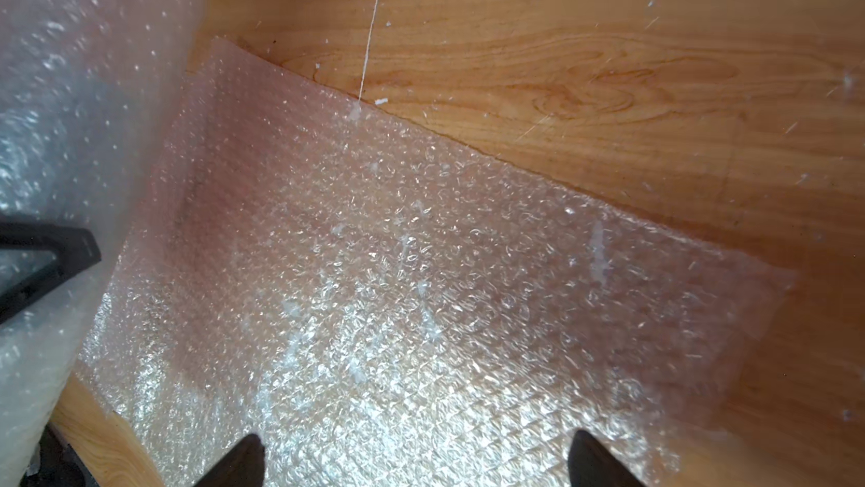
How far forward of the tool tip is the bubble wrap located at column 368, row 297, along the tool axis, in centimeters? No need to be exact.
12 centimeters

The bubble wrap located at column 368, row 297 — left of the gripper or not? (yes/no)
yes

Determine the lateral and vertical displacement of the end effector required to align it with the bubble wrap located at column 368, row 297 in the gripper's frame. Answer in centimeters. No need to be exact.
3 centimeters to the left / 3 centimeters down

